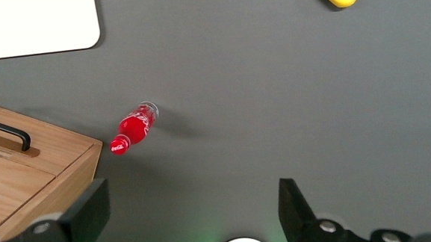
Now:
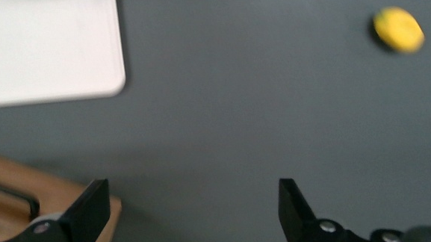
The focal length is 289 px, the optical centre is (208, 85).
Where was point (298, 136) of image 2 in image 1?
[252, 84]
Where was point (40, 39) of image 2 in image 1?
out of view
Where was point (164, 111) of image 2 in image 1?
[135, 63]
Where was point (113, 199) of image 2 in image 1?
[94, 139]
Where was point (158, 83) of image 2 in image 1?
[129, 38]
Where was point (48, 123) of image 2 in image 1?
[34, 75]
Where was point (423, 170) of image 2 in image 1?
[360, 113]
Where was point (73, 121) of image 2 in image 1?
[56, 73]
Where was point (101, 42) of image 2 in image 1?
[77, 2]
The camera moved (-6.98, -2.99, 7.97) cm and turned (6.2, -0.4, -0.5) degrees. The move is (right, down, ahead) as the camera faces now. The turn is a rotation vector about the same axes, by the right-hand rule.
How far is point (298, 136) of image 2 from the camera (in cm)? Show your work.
Match in image 1: (252, 84)
Lens distortion: small
With the camera's turn undone = (252, 84) rotated by (-6.2, 0.4, 0.5) degrees = (254, 116)
Shift in x = 254 - 298 = -44 px
Pixels from centre = 254 - 208 = 46 px
Depth = (focal length · move right - pixels from centre · move ahead) / shift = (289 · (-6.98) - 46 · 7.97) / (-44) = (-2017.22 - 366.62) / (-44) = -2383.84 / (-44) = 54.2 cm
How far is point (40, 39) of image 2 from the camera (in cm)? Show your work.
Match in image 1: out of view, so can't triangulate
Depth ≈ 53.2 cm
